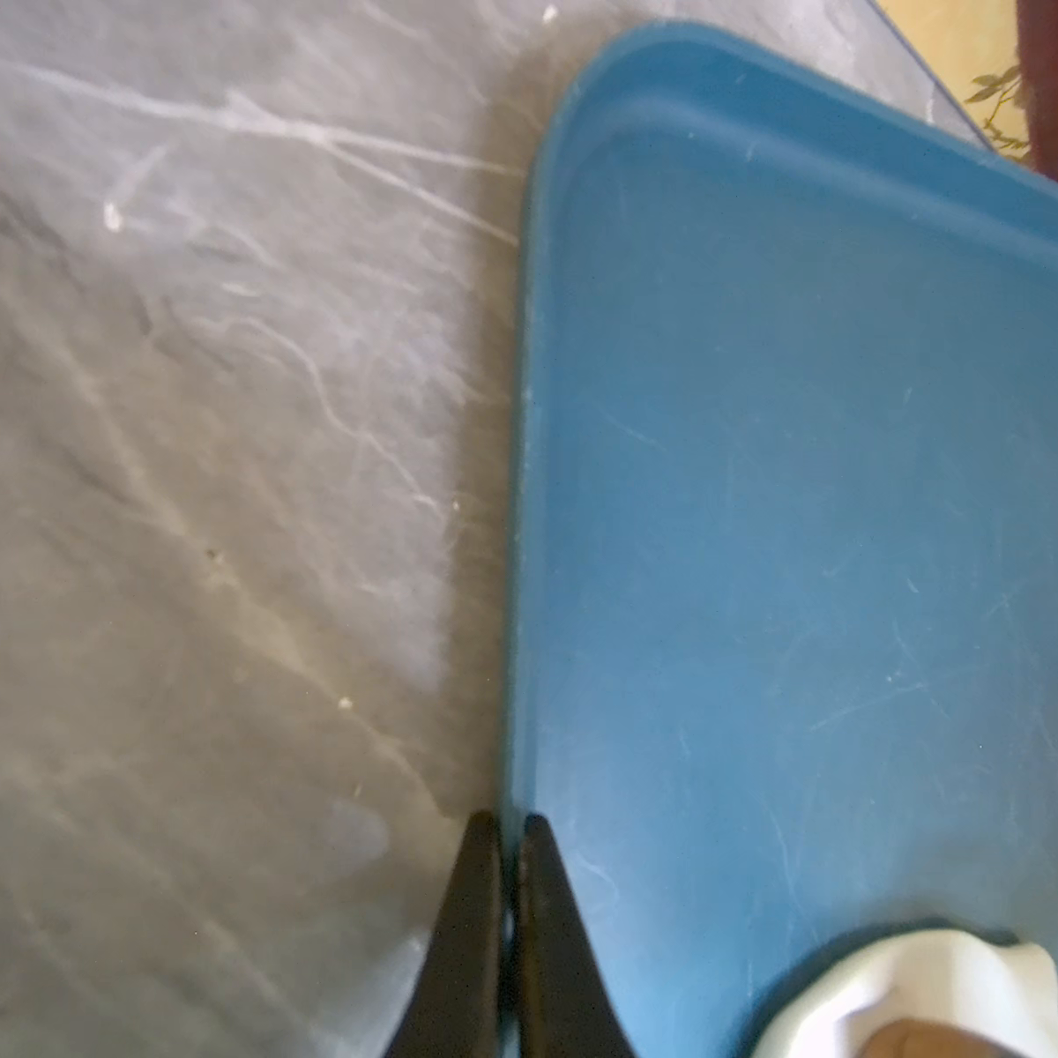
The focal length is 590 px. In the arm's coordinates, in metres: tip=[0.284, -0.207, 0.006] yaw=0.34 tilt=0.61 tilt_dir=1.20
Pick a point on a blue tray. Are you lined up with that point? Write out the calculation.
Blue tray: at (890, 413)
Where the gripper would land if lowered straight down: (492, 838)
Offset right in the picture ~ 0.101 m
Offset up in the picture ~ 0.070 m
Picture right, in the arm's axes = (cos(yaw), sin(yaw)) = (cos(0.34), sin(0.34)) = (0.943, 0.333)
Picture up, in the arm's axes = (-sin(yaw), cos(yaw)) = (-0.333, 0.943)
Move = offset right * picture right + offset up * picture up = 0.101 * (0.943, 0.333) + 0.070 * (-0.333, 0.943) = (0.072, 0.100) m
Goal = tip + move = (0.284, -0.207) + (0.072, 0.100) = (0.356, -0.107) m
Length of the move = sqrt(0.072**2 + 0.100**2) = 0.123 m
Lined up (within 0.02 m)? 0.123 >= 0.02, so no
